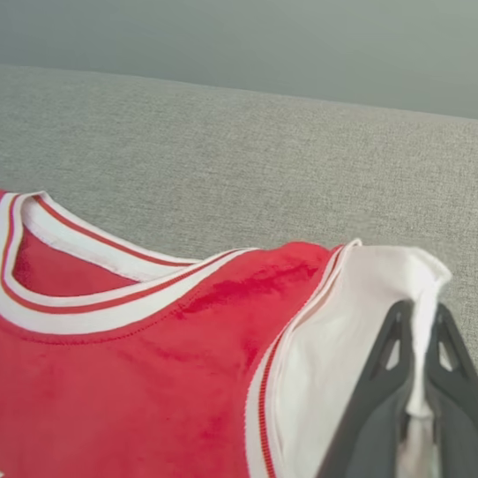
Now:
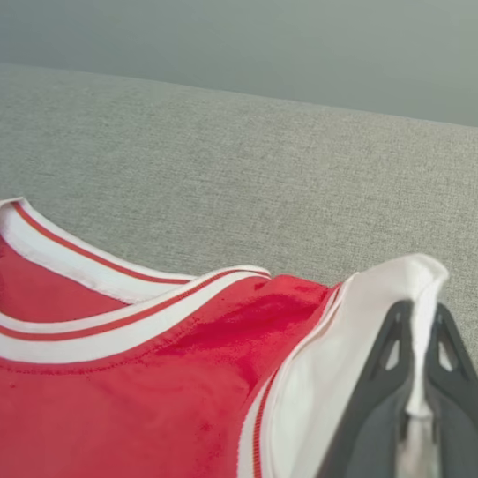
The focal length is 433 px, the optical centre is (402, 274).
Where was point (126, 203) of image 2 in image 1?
[140, 194]
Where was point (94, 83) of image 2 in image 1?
[104, 82]
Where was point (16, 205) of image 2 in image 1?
[38, 198]
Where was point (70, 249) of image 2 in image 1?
[90, 237]
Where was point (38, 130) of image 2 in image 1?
[54, 128]
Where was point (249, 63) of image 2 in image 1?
[248, 59]
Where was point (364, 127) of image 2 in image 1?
[361, 120]
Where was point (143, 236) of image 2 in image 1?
[157, 225]
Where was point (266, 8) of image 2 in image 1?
[264, 6]
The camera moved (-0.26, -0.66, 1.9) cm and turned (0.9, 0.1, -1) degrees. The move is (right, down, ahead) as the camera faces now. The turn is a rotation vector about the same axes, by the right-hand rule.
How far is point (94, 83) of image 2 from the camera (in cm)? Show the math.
Match in image 1: (104, 82)
Lens distortion: too large to triangulate
Depth ≈ 30.6 cm
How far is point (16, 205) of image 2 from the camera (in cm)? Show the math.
Match in image 1: (38, 198)
Lens distortion: too large to triangulate
Depth ≈ 22.8 cm
